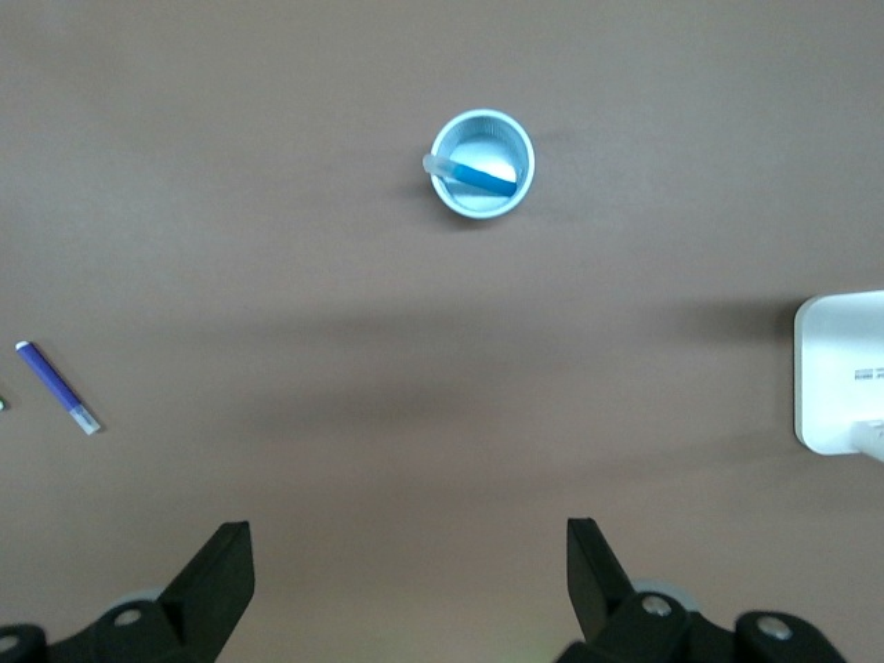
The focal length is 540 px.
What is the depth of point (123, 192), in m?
0.584
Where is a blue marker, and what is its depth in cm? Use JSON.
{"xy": [25, 348], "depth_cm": 61.7}
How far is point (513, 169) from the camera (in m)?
0.540
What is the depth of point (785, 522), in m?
0.592
